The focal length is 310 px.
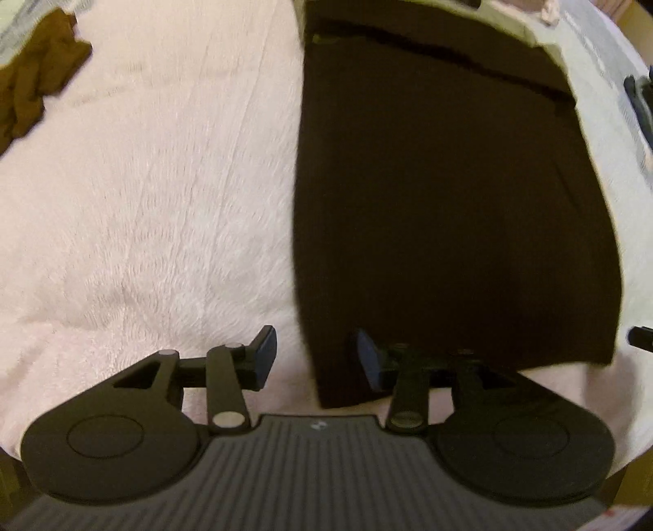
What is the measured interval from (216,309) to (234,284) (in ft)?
0.079

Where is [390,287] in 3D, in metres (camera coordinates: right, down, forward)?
(0.051, 0.017, 0.228)

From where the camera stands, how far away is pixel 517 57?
29.9cm

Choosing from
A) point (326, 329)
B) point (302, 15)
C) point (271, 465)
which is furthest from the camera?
point (302, 15)

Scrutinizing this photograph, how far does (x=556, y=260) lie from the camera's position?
0.243 m

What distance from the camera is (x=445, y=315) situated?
0.739ft

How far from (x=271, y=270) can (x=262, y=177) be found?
0.262 feet

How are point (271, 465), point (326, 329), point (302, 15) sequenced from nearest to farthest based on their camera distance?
1. point (271, 465)
2. point (326, 329)
3. point (302, 15)

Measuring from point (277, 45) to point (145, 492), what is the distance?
15.20 inches

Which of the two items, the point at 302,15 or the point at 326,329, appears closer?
the point at 326,329

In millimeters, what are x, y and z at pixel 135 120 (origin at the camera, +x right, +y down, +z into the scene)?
(-201, -154, 255)

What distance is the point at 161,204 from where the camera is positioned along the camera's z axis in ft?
0.782

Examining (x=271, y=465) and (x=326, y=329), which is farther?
(x=326, y=329)

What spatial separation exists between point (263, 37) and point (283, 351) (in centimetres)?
34.5

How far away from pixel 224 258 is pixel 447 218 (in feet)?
0.622

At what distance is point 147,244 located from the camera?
23.1 cm

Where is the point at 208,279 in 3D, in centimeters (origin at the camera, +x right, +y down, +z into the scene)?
(-8.9, 1.1, 22.8)

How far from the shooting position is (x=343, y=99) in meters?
0.267

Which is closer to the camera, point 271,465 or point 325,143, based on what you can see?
point 271,465

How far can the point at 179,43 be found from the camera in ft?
0.926

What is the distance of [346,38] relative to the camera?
0.287 metres

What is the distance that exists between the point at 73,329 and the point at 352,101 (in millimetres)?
347

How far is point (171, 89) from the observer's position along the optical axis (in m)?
0.266
